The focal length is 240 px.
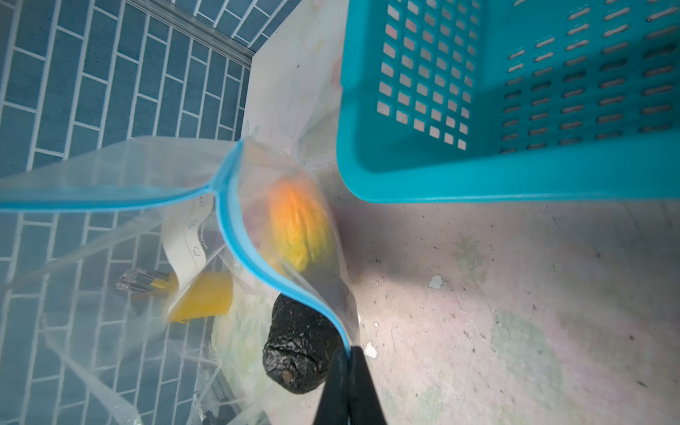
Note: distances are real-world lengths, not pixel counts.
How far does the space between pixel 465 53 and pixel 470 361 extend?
0.20 meters

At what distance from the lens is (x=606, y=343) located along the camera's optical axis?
0.396 feet

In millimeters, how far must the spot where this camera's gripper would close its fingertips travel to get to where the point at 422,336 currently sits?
124

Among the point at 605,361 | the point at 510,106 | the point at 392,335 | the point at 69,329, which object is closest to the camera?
the point at 605,361

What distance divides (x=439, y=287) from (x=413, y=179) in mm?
124

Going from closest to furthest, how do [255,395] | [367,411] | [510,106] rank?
[367,411]
[510,106]
[255,395]

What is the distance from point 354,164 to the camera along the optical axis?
119 millimetres

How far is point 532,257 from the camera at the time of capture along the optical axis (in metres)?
0.15

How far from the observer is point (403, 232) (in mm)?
219

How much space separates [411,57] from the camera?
0.14 metres

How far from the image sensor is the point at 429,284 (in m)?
0.20

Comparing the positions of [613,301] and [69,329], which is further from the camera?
[69,329]

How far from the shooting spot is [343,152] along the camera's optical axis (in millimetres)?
126

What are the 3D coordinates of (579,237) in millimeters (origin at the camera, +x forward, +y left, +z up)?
(133, -129, -7)

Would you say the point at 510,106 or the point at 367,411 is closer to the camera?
the point at 367,411

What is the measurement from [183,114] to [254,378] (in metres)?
0.58

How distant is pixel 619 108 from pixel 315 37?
38.9 cm

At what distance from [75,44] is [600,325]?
0.82 meters

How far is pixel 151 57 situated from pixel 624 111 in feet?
2.52

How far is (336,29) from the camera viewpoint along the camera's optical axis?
0.34 m

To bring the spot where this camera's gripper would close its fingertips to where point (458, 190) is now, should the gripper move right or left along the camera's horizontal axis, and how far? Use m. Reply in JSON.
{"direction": "right", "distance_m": 0.038}

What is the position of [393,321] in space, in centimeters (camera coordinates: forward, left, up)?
(21.6, -4.3, -8.4)

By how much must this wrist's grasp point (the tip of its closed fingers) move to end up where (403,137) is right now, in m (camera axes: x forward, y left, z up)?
(0.046, -0.035, 0.097)

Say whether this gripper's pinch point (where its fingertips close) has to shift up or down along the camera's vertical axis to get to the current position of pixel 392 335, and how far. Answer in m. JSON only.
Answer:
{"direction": "down", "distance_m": 0.044}

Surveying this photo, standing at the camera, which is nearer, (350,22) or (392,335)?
(350,22)

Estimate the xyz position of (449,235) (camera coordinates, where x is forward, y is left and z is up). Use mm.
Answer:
(187, -80, -9)

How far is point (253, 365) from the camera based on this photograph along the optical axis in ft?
1.35
